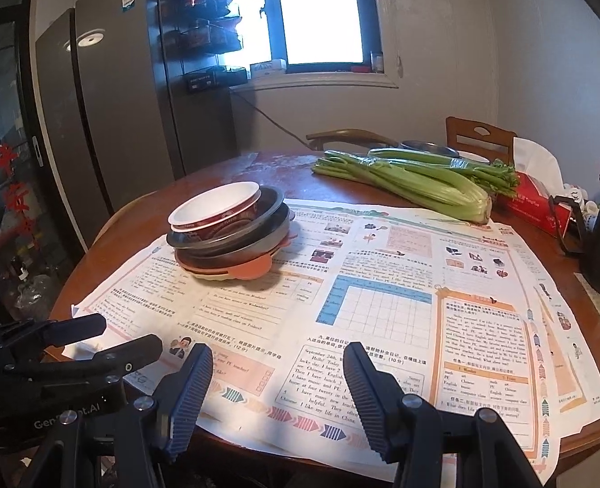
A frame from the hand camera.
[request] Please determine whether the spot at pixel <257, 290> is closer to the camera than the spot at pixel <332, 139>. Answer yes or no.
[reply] yes
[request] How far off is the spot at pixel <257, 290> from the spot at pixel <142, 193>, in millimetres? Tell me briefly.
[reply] I'd say 1072 millimetres.
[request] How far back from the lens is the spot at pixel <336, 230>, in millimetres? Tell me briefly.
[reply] I'd say 392 millimetres.
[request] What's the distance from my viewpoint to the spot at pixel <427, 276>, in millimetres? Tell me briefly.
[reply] It's roughly 292 millimetres from the lens.
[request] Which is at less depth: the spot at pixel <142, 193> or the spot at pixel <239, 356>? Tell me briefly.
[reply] The spot at pixel <239, 356> sits closer.
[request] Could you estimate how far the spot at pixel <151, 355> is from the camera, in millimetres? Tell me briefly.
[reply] The depth is 146 millimetres.
